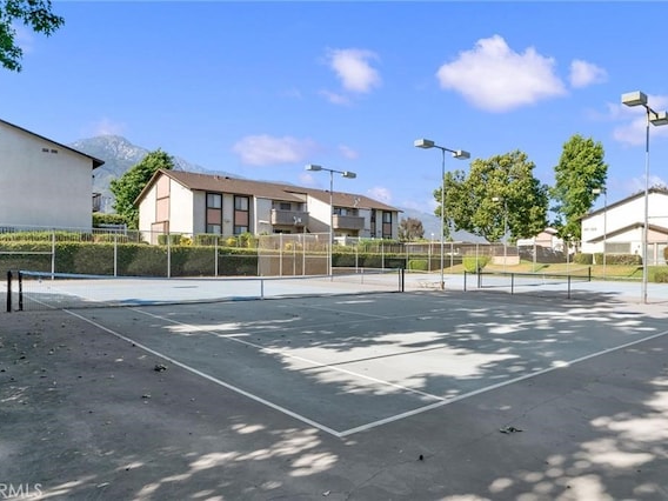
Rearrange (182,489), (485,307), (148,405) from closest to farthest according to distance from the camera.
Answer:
1. (182,489)
2. (148,405)
3. (485,307)

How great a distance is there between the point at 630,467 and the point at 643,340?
6.93 m

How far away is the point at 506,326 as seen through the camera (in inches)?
433

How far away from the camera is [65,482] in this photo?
333 cm

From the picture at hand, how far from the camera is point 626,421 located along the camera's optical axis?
4.64 m

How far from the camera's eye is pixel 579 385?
19.7 feet

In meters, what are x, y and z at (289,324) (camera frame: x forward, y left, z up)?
(11.18, 1.03, -1.72)

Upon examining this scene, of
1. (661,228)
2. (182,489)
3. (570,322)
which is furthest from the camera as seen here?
(661,228)

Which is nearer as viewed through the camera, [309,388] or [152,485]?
[152,485]

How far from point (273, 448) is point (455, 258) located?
4900 cm

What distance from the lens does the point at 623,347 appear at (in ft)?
28.2

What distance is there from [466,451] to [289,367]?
134 inches

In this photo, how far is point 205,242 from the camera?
112 feet

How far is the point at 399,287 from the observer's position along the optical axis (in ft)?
78.0

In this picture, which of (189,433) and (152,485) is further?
(189,433)

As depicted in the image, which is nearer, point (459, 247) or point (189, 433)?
point (189, 433)

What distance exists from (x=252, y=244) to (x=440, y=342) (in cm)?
2879

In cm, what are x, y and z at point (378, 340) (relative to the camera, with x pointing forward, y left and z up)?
(906, -85, -172)

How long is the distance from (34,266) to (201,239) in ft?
35.8

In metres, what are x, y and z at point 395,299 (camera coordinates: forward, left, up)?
(17.82, -2.33, -1.83)

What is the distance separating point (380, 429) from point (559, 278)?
34.0 m

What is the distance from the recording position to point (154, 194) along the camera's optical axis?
50.8m

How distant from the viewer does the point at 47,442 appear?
4031 millimetres
